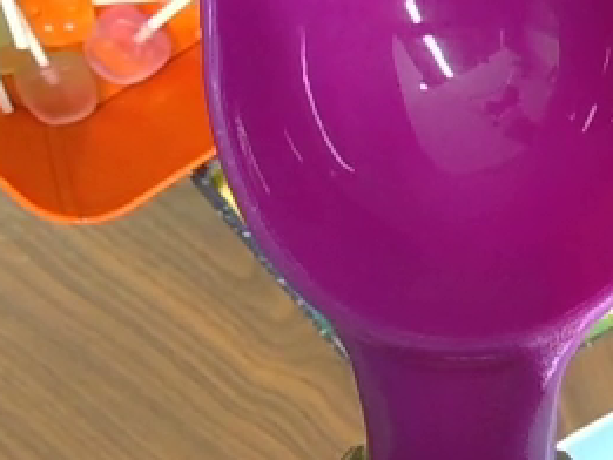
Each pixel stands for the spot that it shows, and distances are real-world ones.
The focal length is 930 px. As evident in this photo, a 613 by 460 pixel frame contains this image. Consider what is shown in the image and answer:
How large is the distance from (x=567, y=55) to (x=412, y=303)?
3.5cm

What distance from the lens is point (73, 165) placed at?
27.4cm

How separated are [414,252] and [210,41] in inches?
1.28

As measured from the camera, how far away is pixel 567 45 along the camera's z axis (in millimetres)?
108

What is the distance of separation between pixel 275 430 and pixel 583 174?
336 millimetres

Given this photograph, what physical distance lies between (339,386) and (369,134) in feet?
1.040

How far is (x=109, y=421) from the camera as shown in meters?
0.389

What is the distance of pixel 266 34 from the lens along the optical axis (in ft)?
0.360

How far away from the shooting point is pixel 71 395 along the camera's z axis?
375mm

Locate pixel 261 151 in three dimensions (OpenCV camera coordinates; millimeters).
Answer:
(-5, -9, 109)

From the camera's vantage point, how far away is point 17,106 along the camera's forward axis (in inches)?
10.73

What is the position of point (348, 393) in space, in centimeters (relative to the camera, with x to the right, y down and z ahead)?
(1.9, 7.5, 42.2)

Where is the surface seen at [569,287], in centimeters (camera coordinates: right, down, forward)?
(2.9, 0.6, 9.9)

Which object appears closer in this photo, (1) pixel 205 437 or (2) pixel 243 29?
(2) pixel 243 29

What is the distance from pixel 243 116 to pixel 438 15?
2.6 centimetres

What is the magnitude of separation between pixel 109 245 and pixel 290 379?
0.353ft

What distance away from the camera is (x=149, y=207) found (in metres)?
0.332

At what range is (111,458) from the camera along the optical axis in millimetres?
404

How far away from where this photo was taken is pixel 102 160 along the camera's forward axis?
0.889ft

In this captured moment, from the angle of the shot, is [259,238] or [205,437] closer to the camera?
[259,238]
